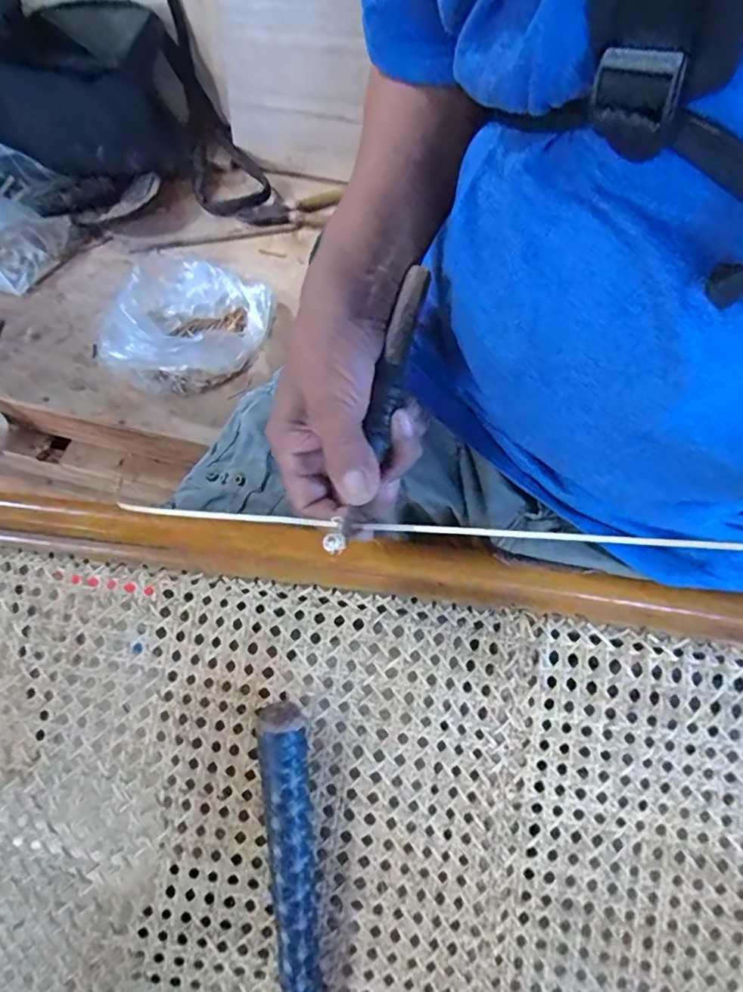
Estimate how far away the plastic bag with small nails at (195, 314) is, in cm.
52.2
